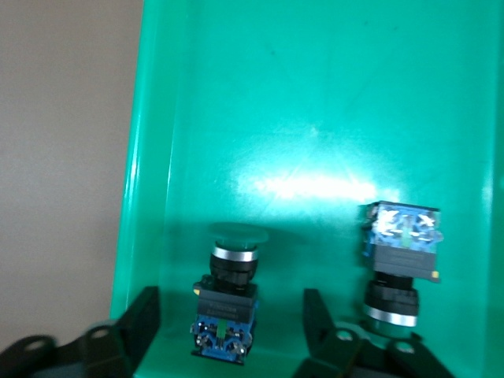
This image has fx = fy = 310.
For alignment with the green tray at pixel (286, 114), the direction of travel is right.
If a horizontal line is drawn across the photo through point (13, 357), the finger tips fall above it.
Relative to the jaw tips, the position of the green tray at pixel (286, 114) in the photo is higher.
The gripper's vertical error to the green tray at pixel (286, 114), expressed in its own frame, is 10.6 cm up.
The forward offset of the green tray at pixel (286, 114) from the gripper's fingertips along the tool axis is 5.7 cm.
